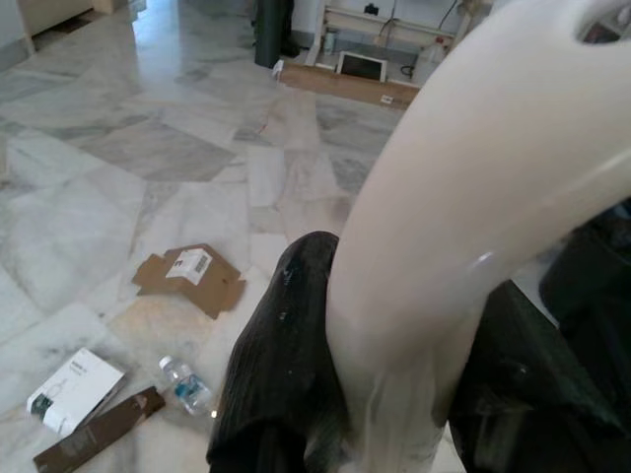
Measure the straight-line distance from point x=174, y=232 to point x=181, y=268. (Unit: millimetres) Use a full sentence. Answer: The distance from point x=174, y=232 to point x=181, y=268 is 197 mm.
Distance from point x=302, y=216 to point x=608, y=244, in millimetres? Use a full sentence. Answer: Between point x=608, y=244 and point x=302, y=216, the distance is 773 mm.
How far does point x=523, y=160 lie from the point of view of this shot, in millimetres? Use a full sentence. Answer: The estimated depth of point x=523, y=160 from the camera is 62 mm.
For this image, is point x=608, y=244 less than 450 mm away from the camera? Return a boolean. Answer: false
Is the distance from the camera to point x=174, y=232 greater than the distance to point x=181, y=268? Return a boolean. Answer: true
